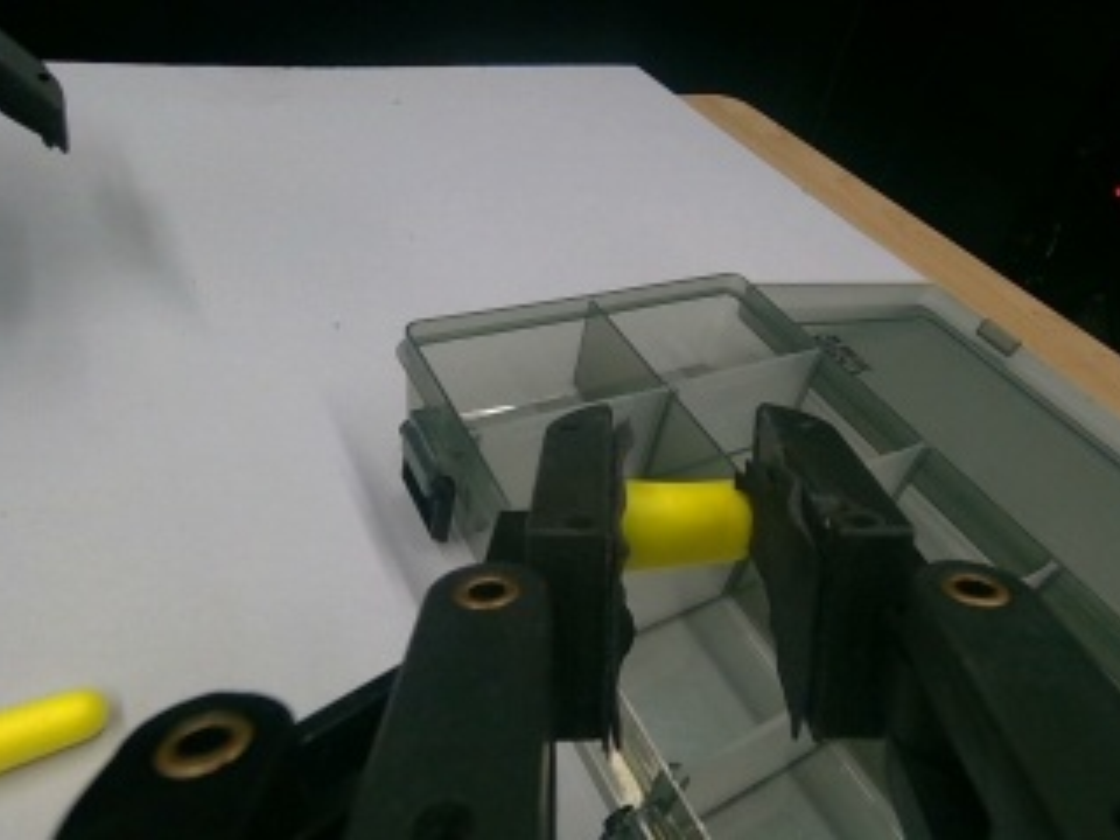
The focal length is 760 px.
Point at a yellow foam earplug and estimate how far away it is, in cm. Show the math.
Pixel: (8, 736)
Edges: (21, 705), (39, 758)
Apparent span = √((39 − 21)² + (758 − 705)²) = 56 px
Physical span ≈ 1.1 cm
Distance = focal length × physical span / apparent span = 760 × 1.1 / 56 = 14.9 cm
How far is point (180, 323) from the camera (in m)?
0.27
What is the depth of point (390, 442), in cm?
24.7
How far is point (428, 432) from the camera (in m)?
0.20
